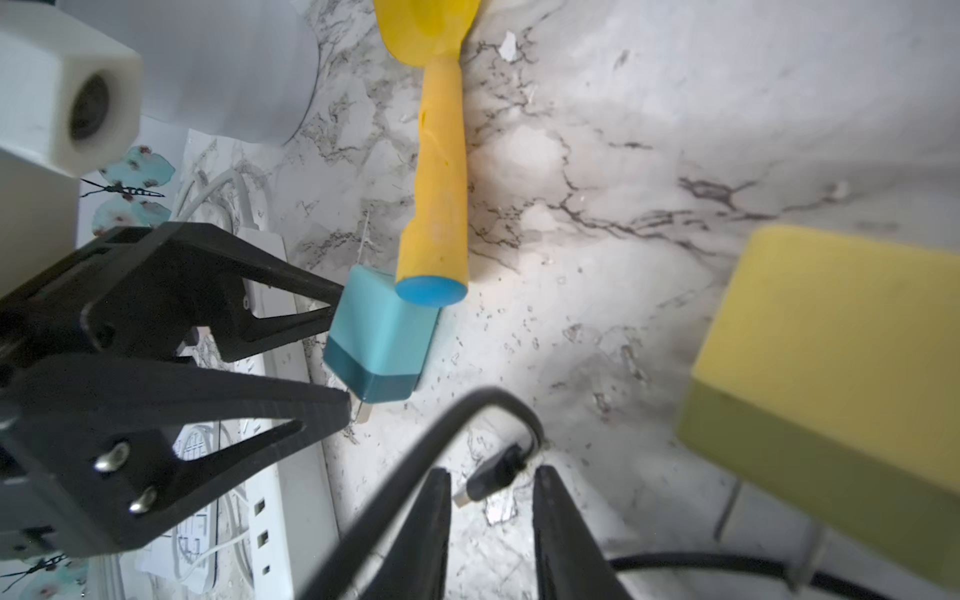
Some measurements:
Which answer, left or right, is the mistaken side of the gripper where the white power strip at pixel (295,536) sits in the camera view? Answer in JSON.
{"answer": "right"}
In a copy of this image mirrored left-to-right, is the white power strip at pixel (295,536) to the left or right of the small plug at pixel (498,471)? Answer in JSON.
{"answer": "right"}
